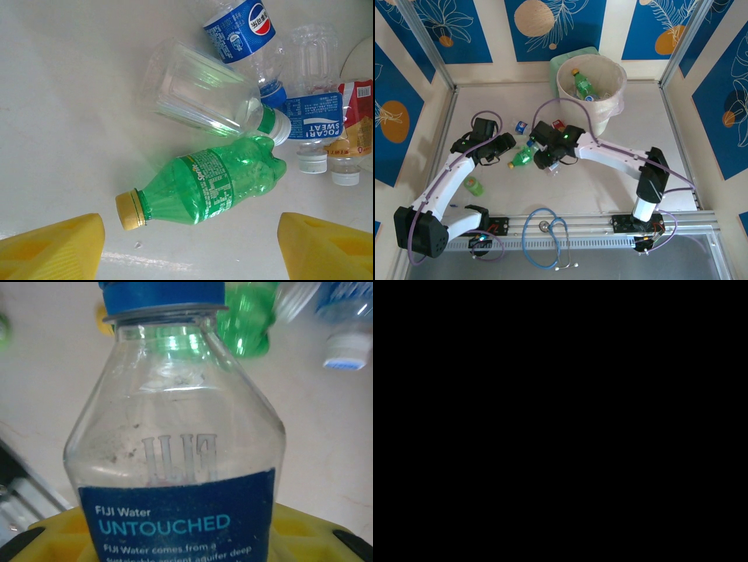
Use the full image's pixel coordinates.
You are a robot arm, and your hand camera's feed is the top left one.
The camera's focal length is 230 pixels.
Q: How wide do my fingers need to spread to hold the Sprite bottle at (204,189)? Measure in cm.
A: I'd put it at 5.7 centimeters.
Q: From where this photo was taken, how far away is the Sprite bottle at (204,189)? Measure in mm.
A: That's 181 millimeters.
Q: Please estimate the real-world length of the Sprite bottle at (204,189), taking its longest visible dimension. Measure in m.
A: 0.153 meters or so.
